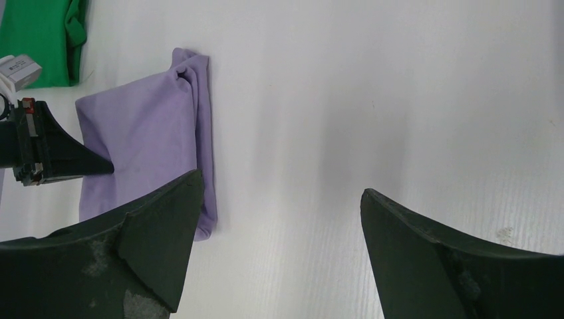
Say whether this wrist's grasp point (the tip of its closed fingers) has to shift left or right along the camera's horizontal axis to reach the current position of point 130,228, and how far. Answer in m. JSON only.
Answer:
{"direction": "left", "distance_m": 0.043}

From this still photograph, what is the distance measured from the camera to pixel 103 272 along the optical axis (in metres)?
0.070

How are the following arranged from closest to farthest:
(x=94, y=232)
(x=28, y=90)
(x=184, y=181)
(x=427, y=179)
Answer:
1. (x=94, y=232)
2. (x=184, y=181)
3. (x=427, y=179)
4. (x=28, y=90)

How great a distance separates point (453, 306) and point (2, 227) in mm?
797

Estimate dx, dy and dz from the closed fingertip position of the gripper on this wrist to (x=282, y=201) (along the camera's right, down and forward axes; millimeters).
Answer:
(2, 26, 156)

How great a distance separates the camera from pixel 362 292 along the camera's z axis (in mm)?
265

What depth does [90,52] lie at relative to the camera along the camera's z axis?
481 millimetres

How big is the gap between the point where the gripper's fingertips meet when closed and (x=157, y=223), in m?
0.064

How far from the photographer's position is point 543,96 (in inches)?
8.58

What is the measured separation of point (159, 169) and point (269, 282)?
0.205 metres

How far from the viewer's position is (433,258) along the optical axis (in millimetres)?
76

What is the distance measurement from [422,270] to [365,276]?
0.200 metres

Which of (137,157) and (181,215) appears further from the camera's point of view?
(137,157)

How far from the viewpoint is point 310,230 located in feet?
0.953

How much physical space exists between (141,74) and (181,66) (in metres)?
0.097

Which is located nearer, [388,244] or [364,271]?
[388,244]

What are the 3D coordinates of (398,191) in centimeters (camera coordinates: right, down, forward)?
(10.3, 2.8, 25.7)

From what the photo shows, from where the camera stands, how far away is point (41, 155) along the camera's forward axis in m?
0.345

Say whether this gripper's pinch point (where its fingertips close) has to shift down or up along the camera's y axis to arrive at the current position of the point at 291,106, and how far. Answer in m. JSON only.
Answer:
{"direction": "up", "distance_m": 0.075}

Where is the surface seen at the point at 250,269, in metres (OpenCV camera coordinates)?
(-0.037, 0.120, 0.317)

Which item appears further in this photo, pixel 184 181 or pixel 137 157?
pixel 137 157

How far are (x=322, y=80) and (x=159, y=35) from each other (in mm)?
263

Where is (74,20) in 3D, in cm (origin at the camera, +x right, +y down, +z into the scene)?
(-34.4, -23.1, 46.8)

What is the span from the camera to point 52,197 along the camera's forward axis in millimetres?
499

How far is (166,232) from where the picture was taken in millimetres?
107

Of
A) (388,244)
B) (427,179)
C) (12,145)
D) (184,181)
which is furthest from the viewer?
(12,145)

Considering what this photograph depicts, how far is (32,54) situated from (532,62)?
0.717 metres
